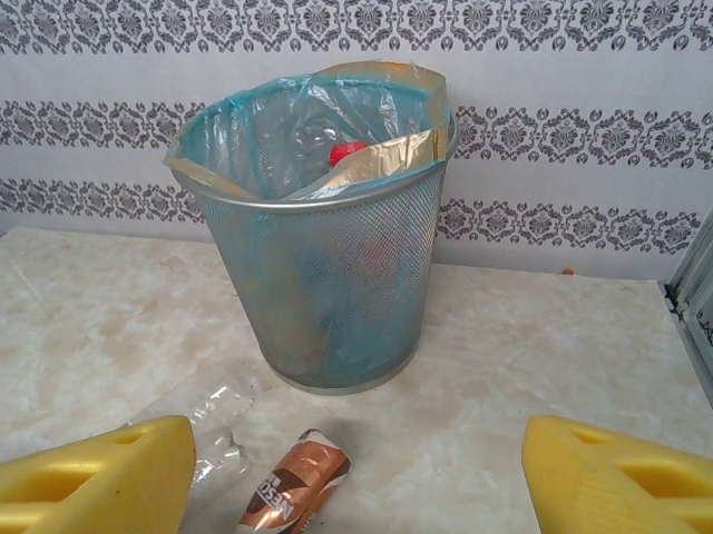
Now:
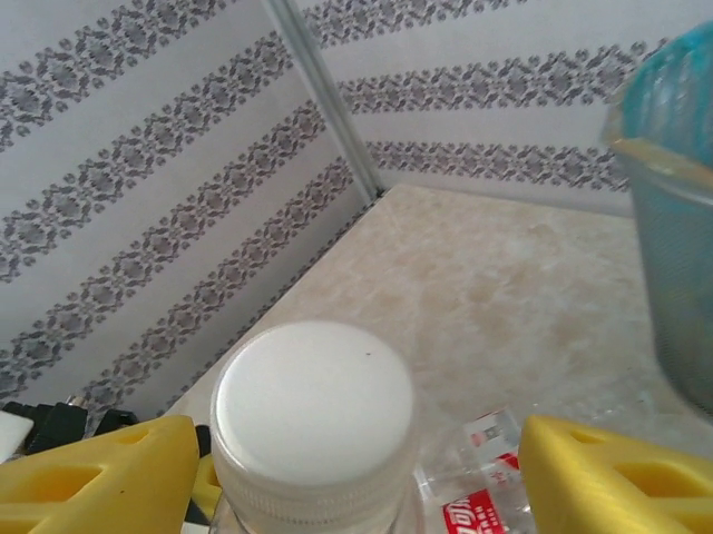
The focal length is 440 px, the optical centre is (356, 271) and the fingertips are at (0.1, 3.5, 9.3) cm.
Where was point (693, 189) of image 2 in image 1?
[224, 196]
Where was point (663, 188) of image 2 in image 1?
[206, 196]
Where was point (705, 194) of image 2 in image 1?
[231, 198]
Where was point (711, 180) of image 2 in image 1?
[235, 190]
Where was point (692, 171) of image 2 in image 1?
[222, 184]
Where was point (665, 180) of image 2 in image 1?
[203, 188]
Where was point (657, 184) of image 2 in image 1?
[202, 193]
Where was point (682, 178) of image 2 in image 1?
[217, 189]
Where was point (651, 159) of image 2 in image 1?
[192, 173]
